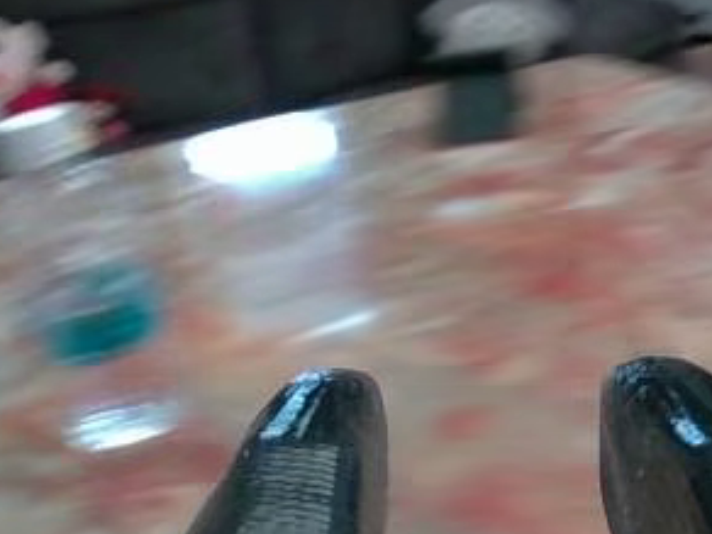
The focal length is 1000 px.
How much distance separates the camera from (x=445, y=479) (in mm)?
361

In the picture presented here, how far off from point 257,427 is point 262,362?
0.399 metres

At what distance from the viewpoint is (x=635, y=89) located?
34.39 inches

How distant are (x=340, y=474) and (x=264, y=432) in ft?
0.034

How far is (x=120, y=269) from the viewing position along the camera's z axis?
41.5cm

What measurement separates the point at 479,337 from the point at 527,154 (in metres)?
0.308

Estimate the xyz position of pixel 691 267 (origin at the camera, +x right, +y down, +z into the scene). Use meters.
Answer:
(0.169, 0.000, 0.488)

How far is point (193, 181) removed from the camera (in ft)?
2.775

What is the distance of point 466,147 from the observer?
31.17 inches

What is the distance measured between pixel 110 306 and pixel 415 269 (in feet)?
0.654

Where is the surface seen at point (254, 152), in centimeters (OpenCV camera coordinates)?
(-8.9, -10.1, 89.0)

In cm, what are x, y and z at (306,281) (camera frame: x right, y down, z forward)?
(-2.8, 0.8, 56.8)

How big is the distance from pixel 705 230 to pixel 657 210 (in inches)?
1.79

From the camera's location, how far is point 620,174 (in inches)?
25.56

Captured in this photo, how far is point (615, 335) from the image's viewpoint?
0.438 metres

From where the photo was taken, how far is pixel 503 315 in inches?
18.89

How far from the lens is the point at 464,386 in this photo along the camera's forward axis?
42.3 centimetres
